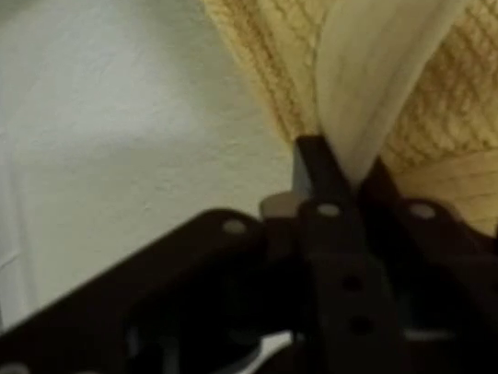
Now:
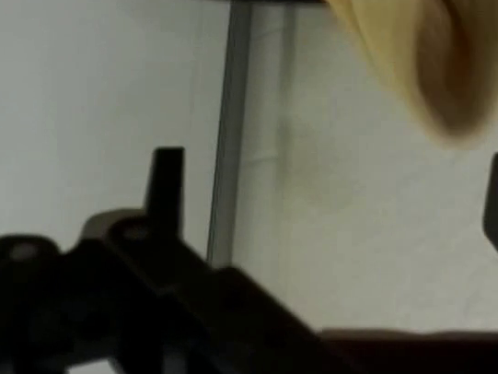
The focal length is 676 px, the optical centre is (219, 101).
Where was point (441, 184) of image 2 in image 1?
[111, 87]
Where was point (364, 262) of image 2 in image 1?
[82, 173]
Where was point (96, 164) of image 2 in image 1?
out of view
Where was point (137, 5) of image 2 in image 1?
out of view
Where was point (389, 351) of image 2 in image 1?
on the gripper
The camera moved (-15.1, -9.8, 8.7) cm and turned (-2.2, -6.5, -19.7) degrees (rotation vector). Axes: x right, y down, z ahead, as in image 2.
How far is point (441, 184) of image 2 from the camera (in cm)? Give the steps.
In image 1: (111, 87)
Lens distortion: small
Corrected for the turn = (111, 87) rotated by (2.2, 6.5, 19.7) degrees = (202, 39)
Shift in x = 202 - 441 = -239 px
Pixels from centre = 202 - 219 = -17 px
Depth = (focal length × move right - pixels from centre × move ahead) / shift = (676 × (-15.1) - (-17) × 8.7) / (-239) = (-10207.6 - (-147.9)) / (-239) = -10059.7 / (-239) = 42.1 cm
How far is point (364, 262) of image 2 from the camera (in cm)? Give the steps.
In image 1: (82, 173)
Lens distortion: small
Corrected for the turn = (82, 173) rotated by (2.2, 6.5, 19.7) degrees = (148, 110)
Shift in x = 148 - 364 = -216 px
Pixels from centre = 148 - 219 = -71 px
Depth = (focal length × move right - pixels from centre × move ahead) / shift = (676 × (-15.1) - (-71) × 8.7) / (-216) = (-10207.6 - (-617.7)) / (-216) = -9589.9 / (-216) = 44.4 cm
